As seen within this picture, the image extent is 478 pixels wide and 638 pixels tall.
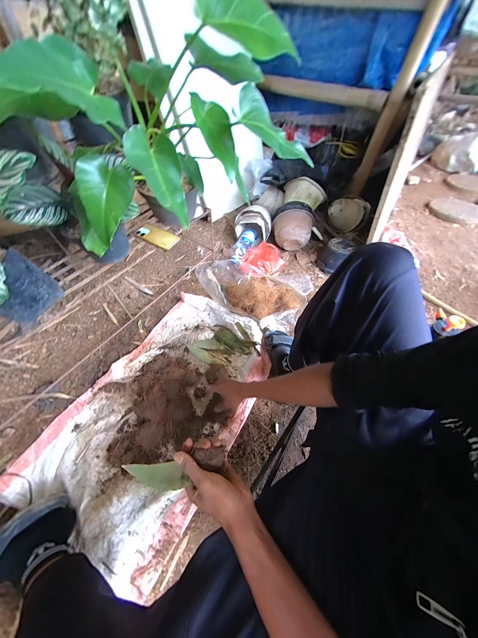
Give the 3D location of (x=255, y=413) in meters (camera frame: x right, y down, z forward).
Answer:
(0.053, 0.312, 0.687)

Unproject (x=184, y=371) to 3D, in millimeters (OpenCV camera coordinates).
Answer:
(-186, 179, 711)

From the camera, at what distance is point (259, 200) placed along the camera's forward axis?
4.196ft

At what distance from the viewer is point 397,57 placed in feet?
2.565

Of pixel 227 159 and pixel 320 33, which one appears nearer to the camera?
pixel 227 159

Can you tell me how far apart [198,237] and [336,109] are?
998 millimetres

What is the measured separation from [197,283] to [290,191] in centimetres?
75.8

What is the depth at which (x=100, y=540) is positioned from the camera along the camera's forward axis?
0.516 metres

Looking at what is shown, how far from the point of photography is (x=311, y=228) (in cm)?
111.7

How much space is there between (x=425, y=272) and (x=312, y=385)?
111.2 cm

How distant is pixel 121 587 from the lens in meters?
0.468

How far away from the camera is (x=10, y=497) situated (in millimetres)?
572

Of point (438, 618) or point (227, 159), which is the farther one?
point (227, 159)

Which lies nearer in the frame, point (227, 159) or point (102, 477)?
point (227, 159)

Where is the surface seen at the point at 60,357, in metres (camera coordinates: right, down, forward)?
(-0.691, 0.148, 0.808)

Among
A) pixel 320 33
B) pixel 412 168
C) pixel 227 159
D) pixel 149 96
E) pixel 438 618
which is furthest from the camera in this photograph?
pixel 412 168

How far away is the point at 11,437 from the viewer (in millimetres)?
664

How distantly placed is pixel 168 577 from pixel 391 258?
32.57 inches

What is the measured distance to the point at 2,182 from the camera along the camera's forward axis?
1.059ft

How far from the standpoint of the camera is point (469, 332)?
0.249m

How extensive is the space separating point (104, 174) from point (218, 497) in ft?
2.098

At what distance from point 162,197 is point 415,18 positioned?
109.5 cm

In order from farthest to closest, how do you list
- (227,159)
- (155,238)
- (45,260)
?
1. (45,260)
2. (155,238)
3. (227,159)
